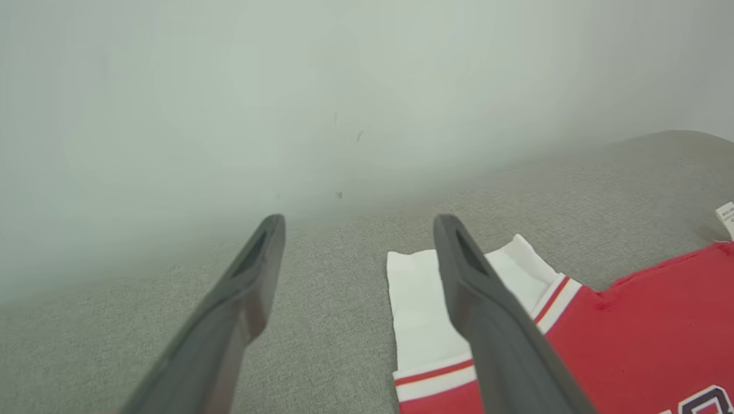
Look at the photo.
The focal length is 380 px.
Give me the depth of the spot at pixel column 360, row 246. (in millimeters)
341 millimeters.
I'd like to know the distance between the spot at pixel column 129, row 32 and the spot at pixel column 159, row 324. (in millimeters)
268 millimeters.
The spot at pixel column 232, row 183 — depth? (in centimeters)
47.6 centimeters.
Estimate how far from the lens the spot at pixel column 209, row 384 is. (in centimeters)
6.4 centimeters.
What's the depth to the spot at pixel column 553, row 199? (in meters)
0.408 meters.
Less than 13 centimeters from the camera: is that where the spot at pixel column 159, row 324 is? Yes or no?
No.
